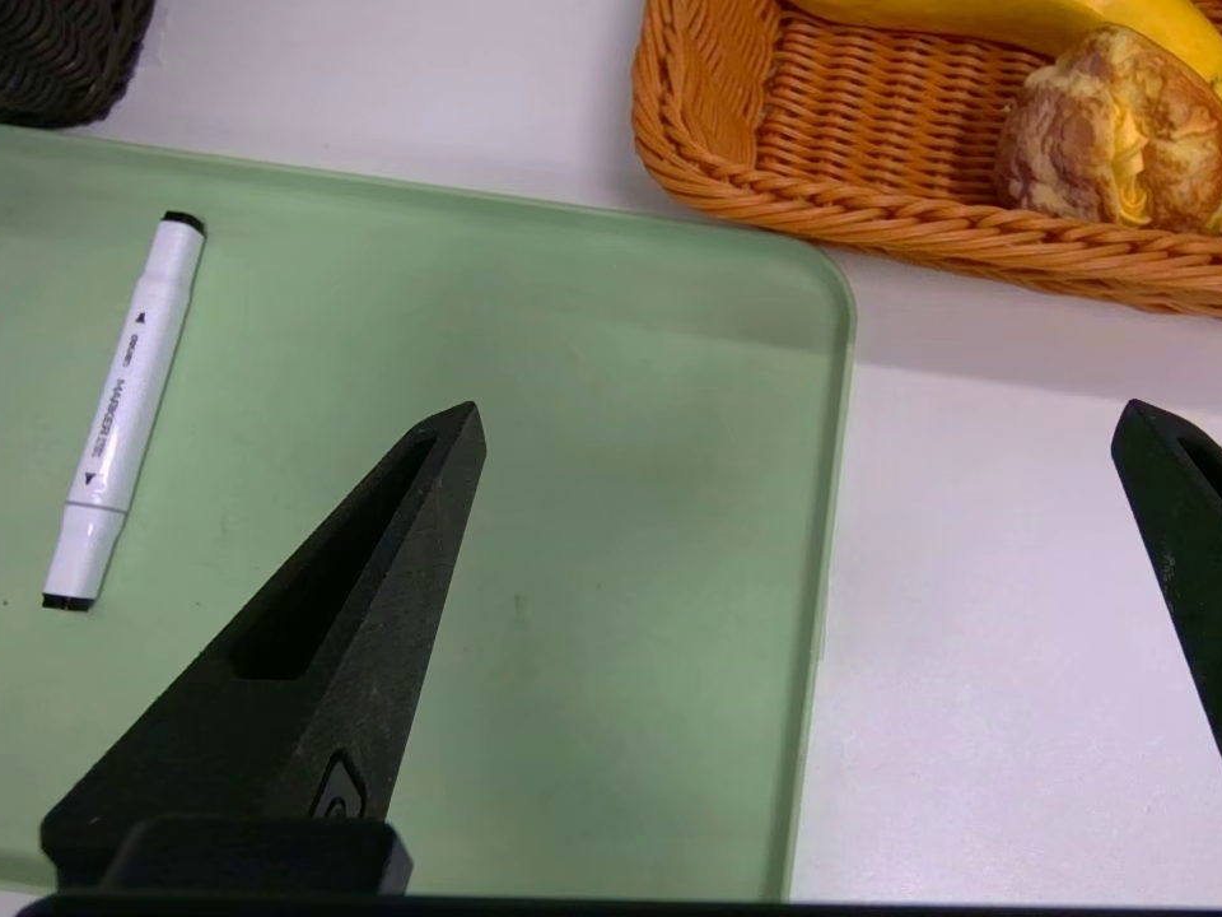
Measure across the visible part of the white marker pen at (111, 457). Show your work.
Real span ≈ 15.1 cm
Endpoints: (65, 607), (187, 215)
Span in pixels = √((187 − 65)² + (607 − 215)²) = 411 px
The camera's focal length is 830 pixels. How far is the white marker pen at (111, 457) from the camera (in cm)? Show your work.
Depth = focal length × real span / span in pixels = 830 × 15.1 / 411 = 30.5 cm
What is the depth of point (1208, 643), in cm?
9.1
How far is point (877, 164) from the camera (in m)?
0.33
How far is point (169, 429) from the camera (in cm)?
31.2
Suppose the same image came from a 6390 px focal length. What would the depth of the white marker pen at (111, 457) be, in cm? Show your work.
Depth = focal length × real span / span in pixels = 6390 × 15.1 / 411 = 234.8 cm
